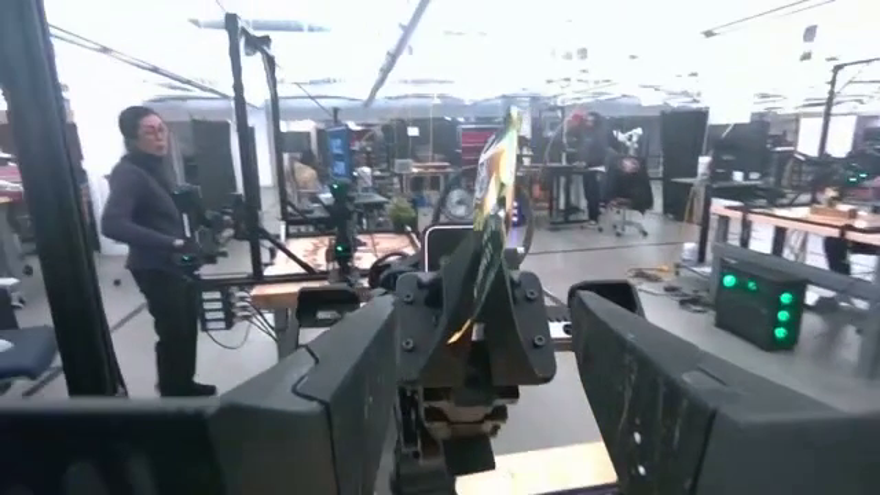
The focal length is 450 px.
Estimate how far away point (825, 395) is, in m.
2.454
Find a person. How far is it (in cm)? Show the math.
Pixel: (151, 235)
Endpoints: (127, 260), (194, 245)
Size in the image = sqrt((194 - 127)**2 + (260 - 245)**2) = 69 px
Physical size ~ 28.2 cm
Distance from the camera = focal length * physical size / size in the image = 450 * 28.2 / 69 = 183.9 cm
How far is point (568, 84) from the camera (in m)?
4.942
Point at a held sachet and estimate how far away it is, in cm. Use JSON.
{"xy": [491, 186], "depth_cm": 15.1}
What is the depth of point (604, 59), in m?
4.872
